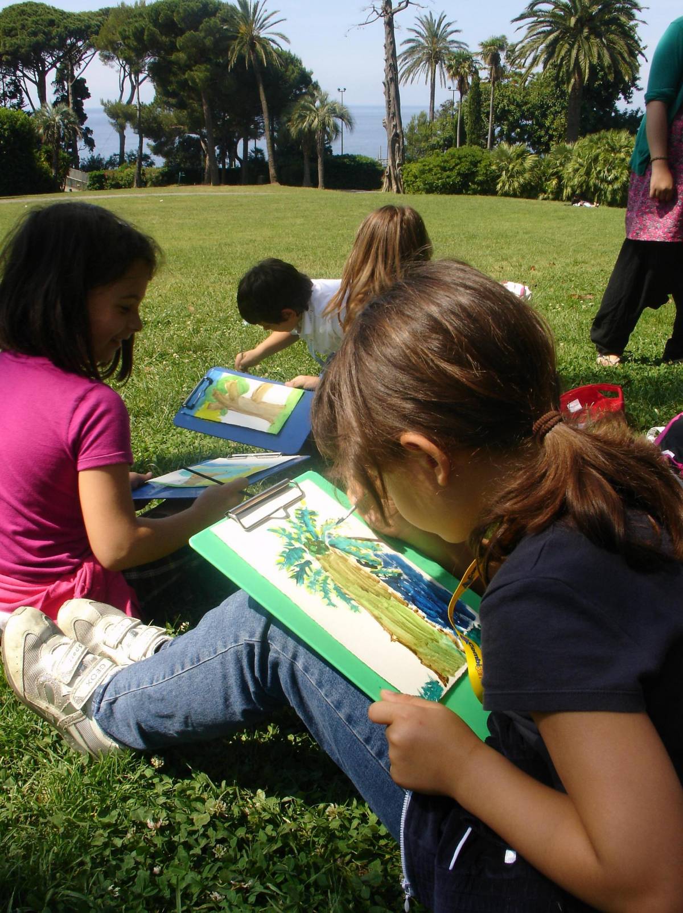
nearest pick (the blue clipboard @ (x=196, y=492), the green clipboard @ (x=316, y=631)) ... The green clipboard.
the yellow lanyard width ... 12 mm.
